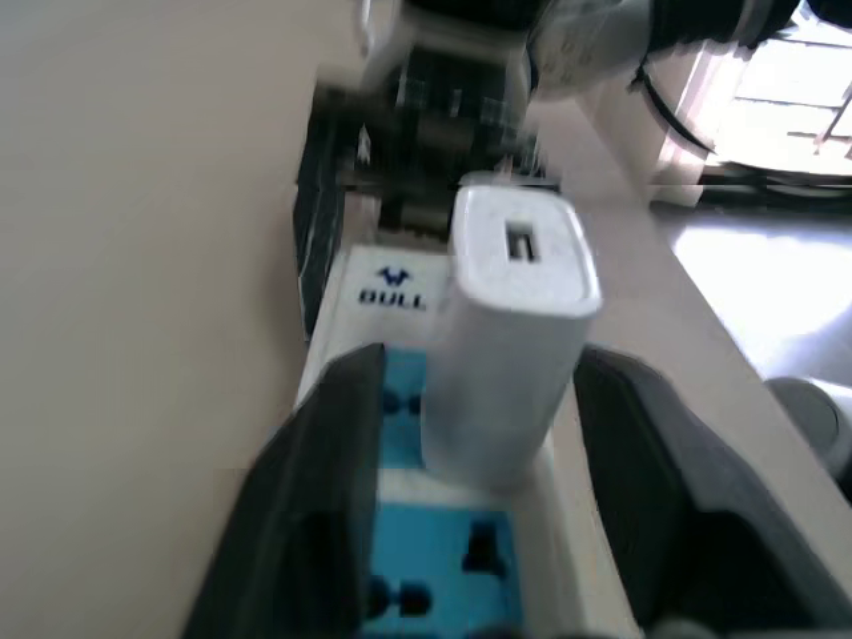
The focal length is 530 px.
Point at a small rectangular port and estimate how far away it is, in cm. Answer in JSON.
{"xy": [519, 233], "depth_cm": 9.3}
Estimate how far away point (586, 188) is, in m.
0.266
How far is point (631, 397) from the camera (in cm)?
7.9
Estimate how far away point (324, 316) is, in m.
0.147
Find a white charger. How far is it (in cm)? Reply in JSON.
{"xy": [522, 300], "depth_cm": 7.9}
